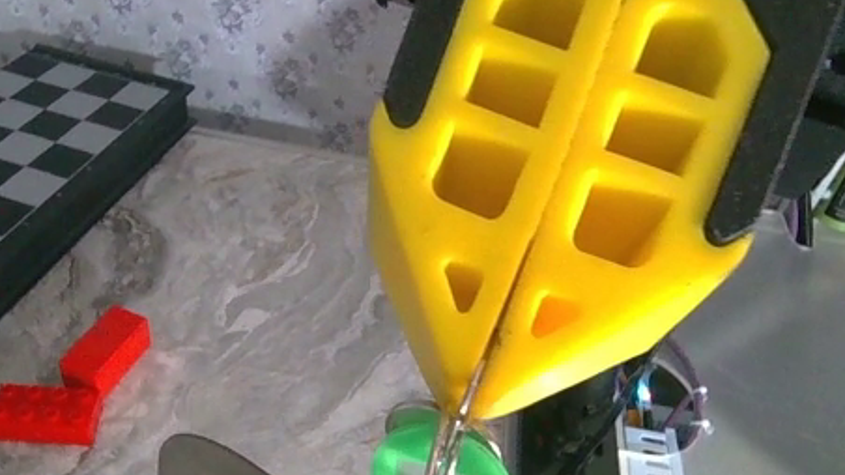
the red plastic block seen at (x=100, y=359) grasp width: 0.038 m.
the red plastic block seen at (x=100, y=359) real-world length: 0.062 m.
